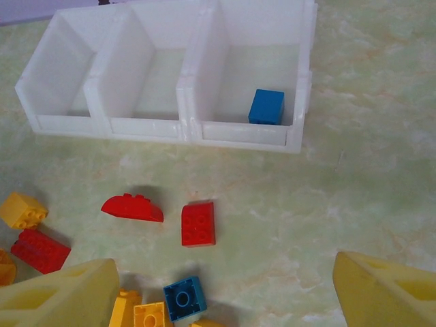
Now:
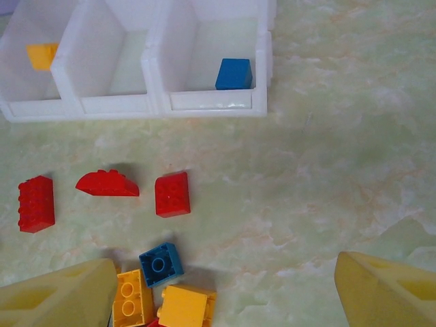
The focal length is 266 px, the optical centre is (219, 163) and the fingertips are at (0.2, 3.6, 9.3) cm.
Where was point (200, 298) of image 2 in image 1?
out of view
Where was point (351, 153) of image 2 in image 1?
[384, 198]
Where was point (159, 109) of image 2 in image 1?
[190, 136]
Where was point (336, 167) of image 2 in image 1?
[367, 212]
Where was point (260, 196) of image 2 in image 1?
[288, 234]
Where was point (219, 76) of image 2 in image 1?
[253, 107]
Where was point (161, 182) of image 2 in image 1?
[188, 212]
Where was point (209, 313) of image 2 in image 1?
out of view
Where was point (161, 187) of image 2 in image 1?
[188, 218]
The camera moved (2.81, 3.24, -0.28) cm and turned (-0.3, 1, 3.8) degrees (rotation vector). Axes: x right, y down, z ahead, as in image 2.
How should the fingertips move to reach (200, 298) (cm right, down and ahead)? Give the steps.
Same point in image 1: out of view, so can't triangulate
Depth ~ 22.4 cm
Right of the camera = (x - centre x) * depth / focal length = (200 - 219) * 22.4 / 266 = -1.6 cm
Down from the camera = (y - centre y) * depth / focal length = (298 - 163) * 22.4 / 266 = 11.4 cm
Offset = (right, down, depth) - fingertips = (-1.6, 11.4, 22.4) - (0.2, 3.6, 9.3) = (-1.8, 7.8, 13.1) cm
If I closed now, would that point be between the fingertips? no
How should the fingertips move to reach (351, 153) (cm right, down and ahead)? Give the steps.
Same point in image 1: (384, 198)
Lens distortion: small
Corrected for the turn = (384, 198) rotated by (0.3, -1, -3.8) degrees = (379, 185)
Disparity in y = 185 - 153 = 32 px
Pixels from centre = 185 - 163 = 22 px
Depth = (focal length * move down - pixels from centre * move ahead) / disparity = (266 * 3.24 - 22 * (-0.28)) / 32 = (861.84 - (-6.16)) / 32 = 868 / 32 = 27.1 cm
Right of the camera = (x - centre x) * depth / focal length = (351 - 219) * 27.1 / 266 = 13.4 cm
Down from the camera = (y - centre y) * depth / focal length = (153 - 163) * 27.1 / 266 = -1.0 cm
Offset = (right, down, depth) - fingertips = (13.4, -1.0, 27.1) - (0.2, 3.6, 9.3) = (13.2, -4.6, 17.8) cm
If I closed now, would that point be between the fingertips? no
